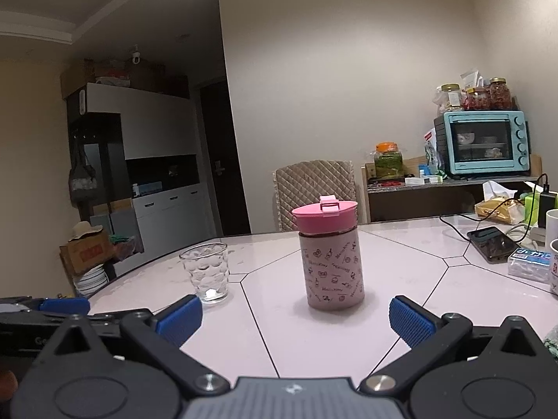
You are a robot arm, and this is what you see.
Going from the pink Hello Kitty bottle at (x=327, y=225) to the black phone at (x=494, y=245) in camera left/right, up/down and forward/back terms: 33.7 centimeters to the right, 3.5 centimeters down and 9.4 centimeters forward.
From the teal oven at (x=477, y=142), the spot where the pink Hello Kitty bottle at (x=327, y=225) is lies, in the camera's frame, 80.6 centimeters to the left, 39.8 centimeters down and 75.7 centimeters back.
